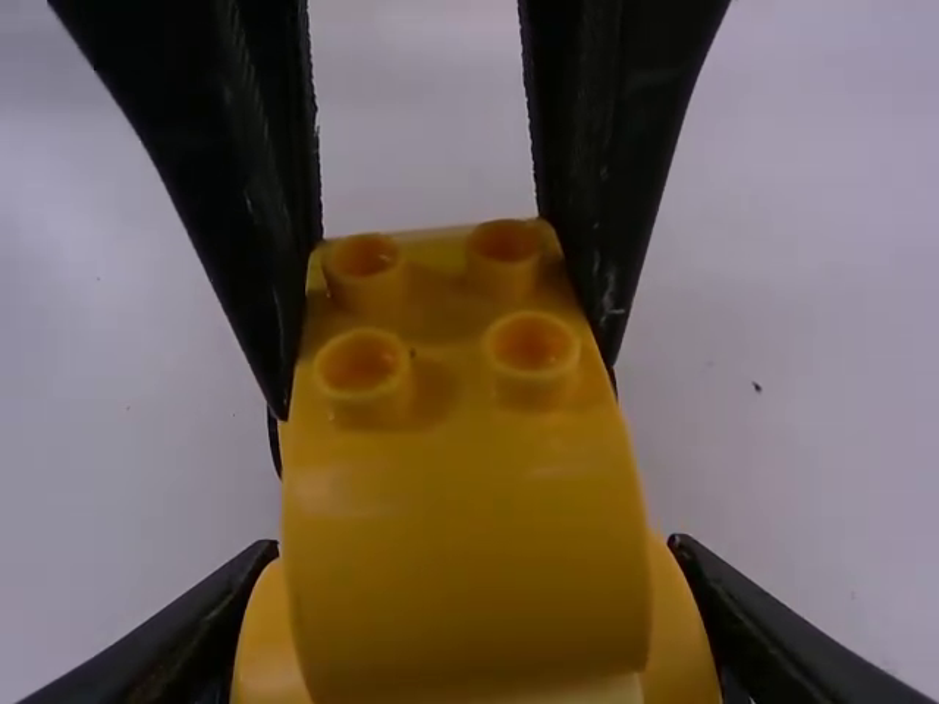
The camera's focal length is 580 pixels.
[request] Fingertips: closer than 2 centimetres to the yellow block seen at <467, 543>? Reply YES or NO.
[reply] NO
